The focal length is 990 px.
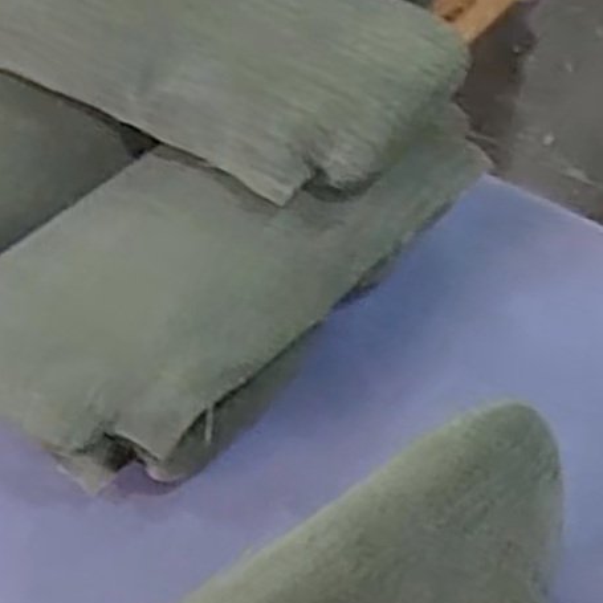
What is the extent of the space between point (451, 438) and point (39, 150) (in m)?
0.45

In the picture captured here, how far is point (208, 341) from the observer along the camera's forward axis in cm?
68.0

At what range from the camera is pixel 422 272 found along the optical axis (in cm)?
86.8

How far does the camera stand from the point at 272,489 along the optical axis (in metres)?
0.76

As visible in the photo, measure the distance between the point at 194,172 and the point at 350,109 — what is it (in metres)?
0.13

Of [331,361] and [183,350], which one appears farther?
[331,361]

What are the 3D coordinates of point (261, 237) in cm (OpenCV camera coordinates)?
(-3.0, -4.7, 74.1)

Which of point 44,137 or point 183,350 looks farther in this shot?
point 44,137

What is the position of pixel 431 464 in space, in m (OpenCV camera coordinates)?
(0.069, 0.087, 0.530)

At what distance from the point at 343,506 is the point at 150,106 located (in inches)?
17.17

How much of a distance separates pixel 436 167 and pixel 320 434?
0.23 metres

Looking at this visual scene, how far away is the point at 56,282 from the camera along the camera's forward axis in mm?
697

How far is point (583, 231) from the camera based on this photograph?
864 millimetres

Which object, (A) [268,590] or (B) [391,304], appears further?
(B) [391,304]

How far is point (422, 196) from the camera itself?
794 millimetres

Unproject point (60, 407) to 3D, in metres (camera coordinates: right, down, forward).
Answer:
(-0.159, 0.070, 0.638)

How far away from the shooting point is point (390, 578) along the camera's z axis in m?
0.51

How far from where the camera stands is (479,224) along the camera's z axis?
2.884 feet

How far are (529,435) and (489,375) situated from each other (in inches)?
9.31

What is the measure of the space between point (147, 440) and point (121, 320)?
0.285 ft

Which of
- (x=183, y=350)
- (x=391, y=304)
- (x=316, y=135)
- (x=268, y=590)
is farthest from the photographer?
(x=391, y=304)

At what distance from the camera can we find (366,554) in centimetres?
49.5

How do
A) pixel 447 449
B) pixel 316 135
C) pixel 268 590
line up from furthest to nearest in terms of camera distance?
1. pixel 316 135
2. pixel 447 449
3. pixel 268 590
